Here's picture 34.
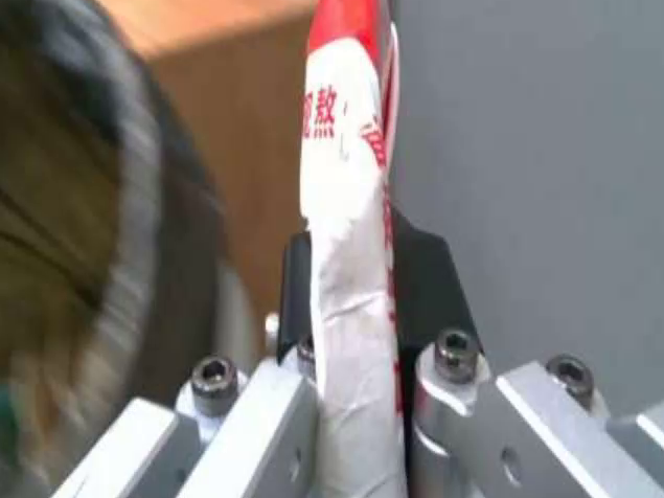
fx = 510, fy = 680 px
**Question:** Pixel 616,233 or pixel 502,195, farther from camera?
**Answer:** pixel 502,195

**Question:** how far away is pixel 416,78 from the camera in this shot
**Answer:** 24 in

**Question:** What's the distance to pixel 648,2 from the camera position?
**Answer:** 14 in

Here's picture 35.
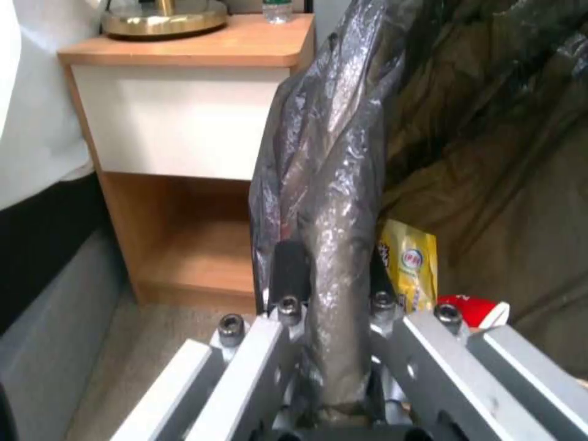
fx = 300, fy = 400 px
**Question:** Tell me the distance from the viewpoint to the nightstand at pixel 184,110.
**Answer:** 18 in

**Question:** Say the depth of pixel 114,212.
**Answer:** 23 in

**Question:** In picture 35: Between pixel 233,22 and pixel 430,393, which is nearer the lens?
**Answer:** pixel 430,393

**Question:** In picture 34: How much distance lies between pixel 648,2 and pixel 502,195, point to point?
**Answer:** 8 in

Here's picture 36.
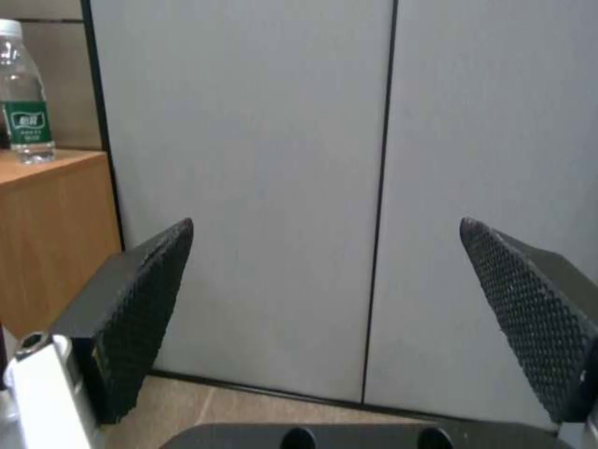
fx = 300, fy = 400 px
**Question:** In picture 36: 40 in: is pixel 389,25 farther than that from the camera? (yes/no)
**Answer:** no

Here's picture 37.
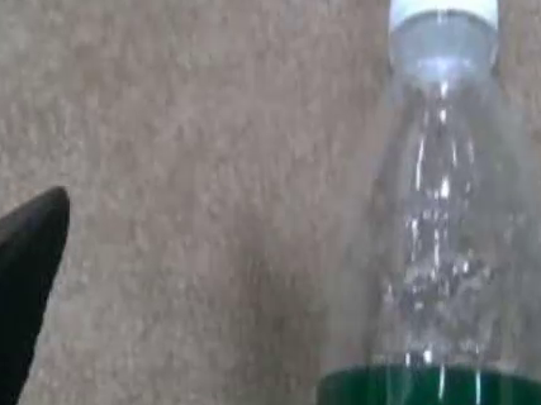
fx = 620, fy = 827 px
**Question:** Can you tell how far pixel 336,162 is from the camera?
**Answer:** 8 in

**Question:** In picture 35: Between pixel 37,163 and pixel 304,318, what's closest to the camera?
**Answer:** pixel 304,318

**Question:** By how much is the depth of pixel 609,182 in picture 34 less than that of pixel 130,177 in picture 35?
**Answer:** 7 in

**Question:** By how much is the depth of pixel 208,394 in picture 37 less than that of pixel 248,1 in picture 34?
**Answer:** 13 in

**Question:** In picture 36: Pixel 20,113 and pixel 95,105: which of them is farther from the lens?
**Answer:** pixel 95,105

